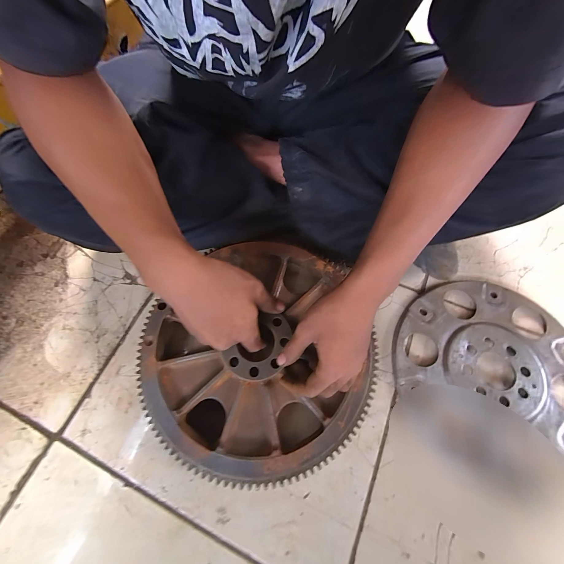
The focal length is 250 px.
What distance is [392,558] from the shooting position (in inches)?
11.13

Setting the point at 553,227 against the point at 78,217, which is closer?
the point at 78,217

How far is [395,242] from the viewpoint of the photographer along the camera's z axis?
23.4 centimetres

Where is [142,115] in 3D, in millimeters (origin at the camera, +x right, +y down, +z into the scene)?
(-155, -185, 276)

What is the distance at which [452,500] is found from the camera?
11.59 inches

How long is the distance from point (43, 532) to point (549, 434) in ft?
2.100

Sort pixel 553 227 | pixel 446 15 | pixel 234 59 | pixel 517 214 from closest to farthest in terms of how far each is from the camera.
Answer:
pixel 446 15
pixel 234 59
pixel 517 214
pixel 553 227

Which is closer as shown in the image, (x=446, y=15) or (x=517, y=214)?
(x=446, y=15)

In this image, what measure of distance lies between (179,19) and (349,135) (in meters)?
0.215

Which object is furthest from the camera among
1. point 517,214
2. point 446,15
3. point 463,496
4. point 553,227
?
point 553,227

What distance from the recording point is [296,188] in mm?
364

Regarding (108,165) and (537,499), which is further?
(537,499)

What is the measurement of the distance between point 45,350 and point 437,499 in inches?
22.88

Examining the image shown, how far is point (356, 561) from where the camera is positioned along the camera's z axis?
28.2cm

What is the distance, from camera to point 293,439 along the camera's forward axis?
332 millimetres

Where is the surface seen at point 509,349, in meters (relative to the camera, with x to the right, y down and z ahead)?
(0.323, 0.095, 0.350)

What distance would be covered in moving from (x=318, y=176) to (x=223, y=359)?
0.923ft

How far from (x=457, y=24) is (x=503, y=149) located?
112 millimetres

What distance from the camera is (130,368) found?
36.9 cm

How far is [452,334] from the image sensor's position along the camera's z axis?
367mm

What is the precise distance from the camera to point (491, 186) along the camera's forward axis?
0.867ft

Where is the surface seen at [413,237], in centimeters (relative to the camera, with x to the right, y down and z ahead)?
(12.5, -4.3, 23.6)

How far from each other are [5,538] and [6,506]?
0.109 feet
